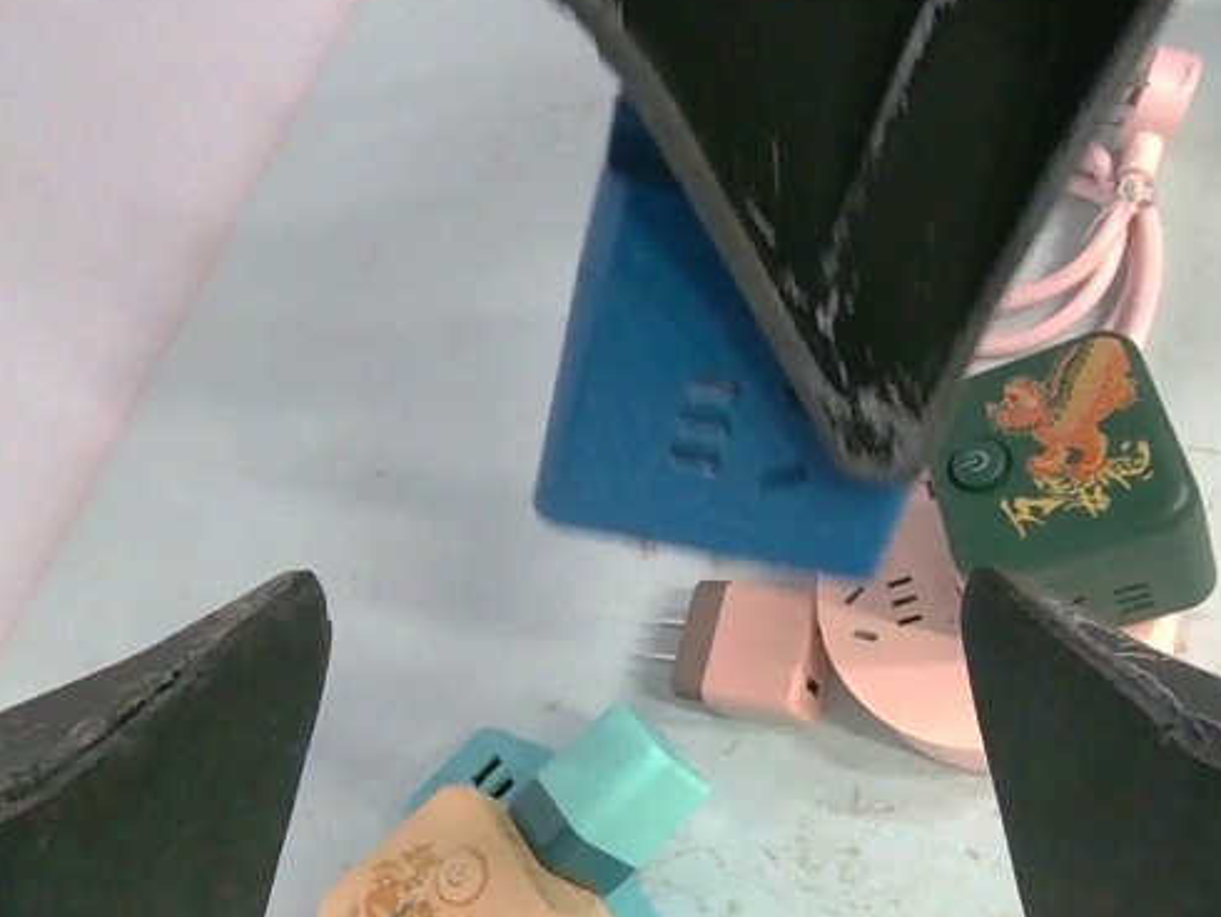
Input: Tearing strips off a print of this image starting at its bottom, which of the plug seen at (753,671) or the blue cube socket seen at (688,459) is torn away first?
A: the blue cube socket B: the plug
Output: B
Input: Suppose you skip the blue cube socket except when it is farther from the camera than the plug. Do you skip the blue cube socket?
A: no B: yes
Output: B
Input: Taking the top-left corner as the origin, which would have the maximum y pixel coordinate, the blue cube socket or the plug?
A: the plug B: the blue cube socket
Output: A
